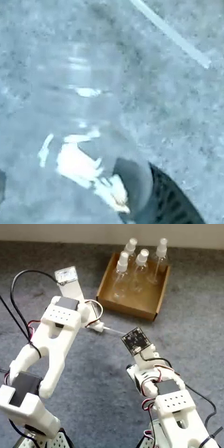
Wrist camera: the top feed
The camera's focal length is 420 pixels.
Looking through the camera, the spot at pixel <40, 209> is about 10.3 centimetres away.
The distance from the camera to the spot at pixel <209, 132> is 16.9 centimetres.
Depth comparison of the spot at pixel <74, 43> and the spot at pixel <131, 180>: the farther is the spot at pixel <74, 43>.
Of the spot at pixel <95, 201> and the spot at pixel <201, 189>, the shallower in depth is the spot at pixel <95, 201>.
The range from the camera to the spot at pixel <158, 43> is 16.8 centimetres.
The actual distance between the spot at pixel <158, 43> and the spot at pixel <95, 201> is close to 8.2 centimetres.
